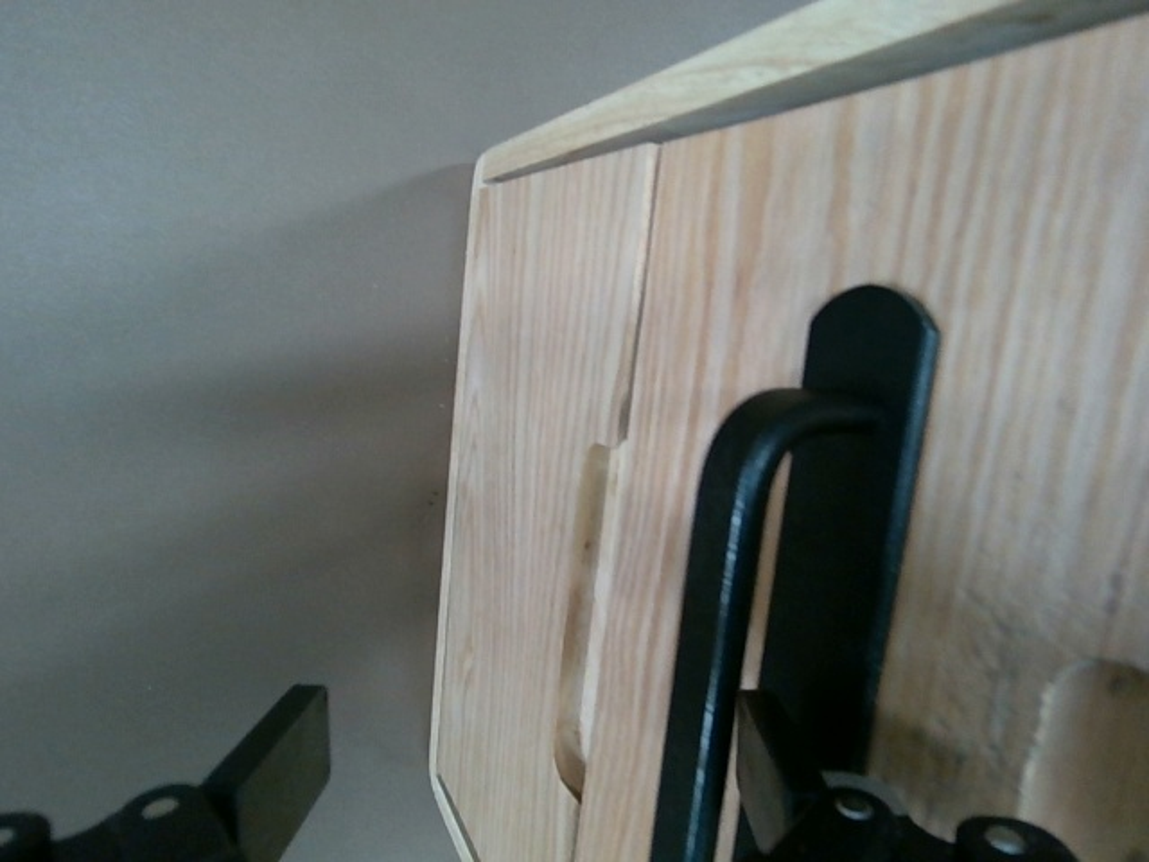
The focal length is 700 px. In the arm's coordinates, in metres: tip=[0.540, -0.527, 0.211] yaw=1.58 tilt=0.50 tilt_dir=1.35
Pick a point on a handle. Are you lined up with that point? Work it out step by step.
Handle: at (717, 611)
Spot straight below the gripper: (351, 444)
Gap right in the image ~ 0.025 m
Gap up in the image ~ 0.026 m, ignoring height (the point only appears below the landing spot because of the viewpoint)
Image right, in the arm's axes = (cos(yaw), sin(yaw)) = (cos(1.58), sin(1.58)) = (-0.009, 1.000)
Image up, in the arm's axes = (-sin(yaw), cos(yaw)) = (-1.000, -0.009)
Move = gap right * image right + gap up * image up = 0.025 * (-0.009, 1.000) + 0.026 * (-1.000, -0.009) = (-0.026, 0.025) m
Goal = tip + move = (0.540, -0.527) + (-0.026, 0.025) = (0.514, -0.502) m
Distance to move = sqrt((-0.026)**2 + 0.025**2) = 0.036 m
Lined up (within 0.02 m)? 0.036 >= 0.02, so no
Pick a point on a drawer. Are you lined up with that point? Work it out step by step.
Drawer: at (1026, 324)
Spot straight below the gripper: (351, 444)
Gap right in the image ~ 0.064 m
Gap up in the image ~ 0.081 m
Image right, in the arm's axes = (cos(yaw), sin(yaw)) = (cos(1.58), sin(1.58)) = (-0.009, 1.000)
Image up, in the arm's axes = (-sin(yaw), cos(yaw)) = (-1.000, -0.009)
Move = gap right * image right + gap up * image up = 0.064 * (-0.009, 1.000) + 0.081 * (-1.000, -0.009) = (-0.082, 0.063) m
Goal = tip + move = (0.540, -0.527) + (-0.082, 0.063) = (0.458, -0.464) m
Distance to move = sqrt((-0.082)**2 + 0.063**2) = 0.103 m
Lined up (within 0.02 m)? 0.103 >= 0.02, so no
